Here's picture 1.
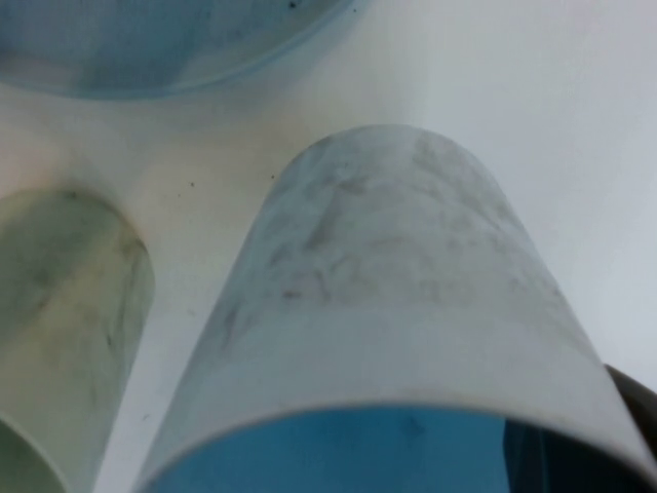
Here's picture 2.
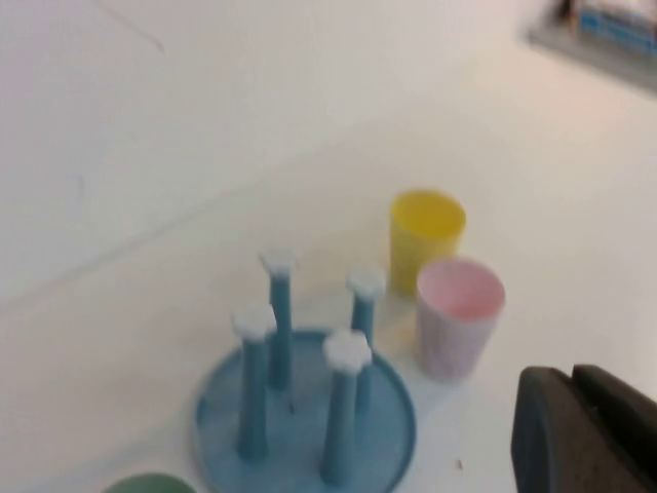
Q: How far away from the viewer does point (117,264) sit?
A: approximately 68.6cm
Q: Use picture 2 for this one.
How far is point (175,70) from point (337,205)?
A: approximately 25.1cm
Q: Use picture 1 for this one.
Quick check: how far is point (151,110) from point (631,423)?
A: approximately 17.1cm
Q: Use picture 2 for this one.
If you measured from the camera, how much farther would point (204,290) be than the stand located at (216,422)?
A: approximately 12.9cm
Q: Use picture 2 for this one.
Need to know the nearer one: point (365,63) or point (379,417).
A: point (379,417)
